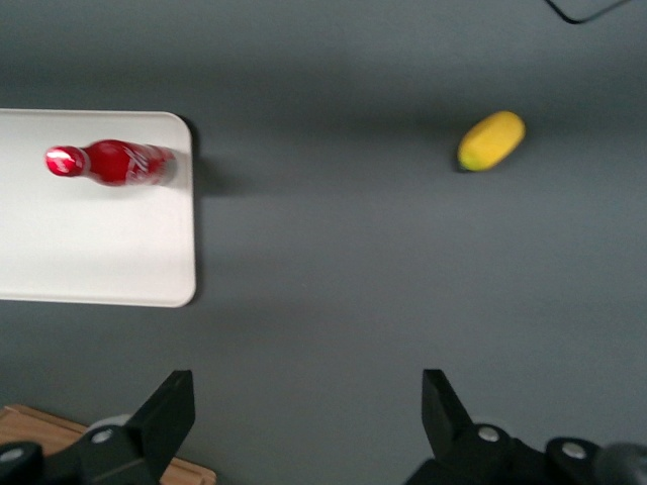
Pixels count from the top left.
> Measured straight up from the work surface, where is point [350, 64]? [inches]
approx. 0.0 in
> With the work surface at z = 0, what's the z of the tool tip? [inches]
approx. 15.1 in
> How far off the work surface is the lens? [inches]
approx. 20.8 in
